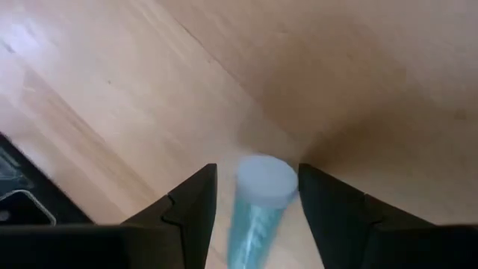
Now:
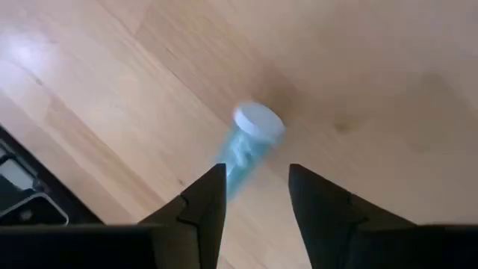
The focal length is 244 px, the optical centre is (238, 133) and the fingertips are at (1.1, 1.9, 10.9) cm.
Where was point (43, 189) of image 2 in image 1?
[26, 184]
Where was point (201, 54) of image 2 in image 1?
out of view
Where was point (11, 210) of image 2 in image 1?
out of view
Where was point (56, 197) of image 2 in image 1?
[40, 195]
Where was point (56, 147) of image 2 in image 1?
[38, 135]
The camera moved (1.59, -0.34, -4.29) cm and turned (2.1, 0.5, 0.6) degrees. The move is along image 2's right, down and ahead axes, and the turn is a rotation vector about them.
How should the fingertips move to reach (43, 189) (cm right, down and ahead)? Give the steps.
In image 1: (26, 184)
Lens distortion: small
With the camera's turn undone = (26, 184) rotated by (-2.1, -0.5, -0.6) degrees = (21, 196)
Disparity in x = 21 − 43 = -22 px
Pixels from centre = 21 − 238 = -217 px
Depth = (focal length × move right − pixels from centre × move ahead) / disparity = (244 × 1.59 − (-217) × (-4.29)) / (-22) = (387.96 − 930.93) / (-22) = -542.97 / (-22) = 24.7 cm
Right of the camera ≈ -20.0 cm
Down from the camera ≈ 5.8 cm
Offset = (right, down, depth) − fingertips = (-20.0, 5.8, 24.7) − (1.1, 1.9, 10.9) = (-21.1, 3.9, 13.8) cm
Is that point where the fingertips would close? no
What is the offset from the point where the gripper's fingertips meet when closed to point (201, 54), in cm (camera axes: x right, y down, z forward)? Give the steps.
In image 1: out of view, so can't triangulate
Depth ≈ 14.2 cm
Right of the camera = (x − centre x) × depth / focal length = (201 − 238) × 14.2 / 244 = -2.2 cm
Down from the camera = (y − centre y) × depth / focal length = (54 − 133) × 14.2 / 244 = -4.6 cm
Offset = (right, down, depth) − fingertips = (-2.2, -4.6, 14.2) − (1.1, 1.9, 10.9) = (-3.3, -6.5, 3.3) cm
Is that point where the fingertips would close? no
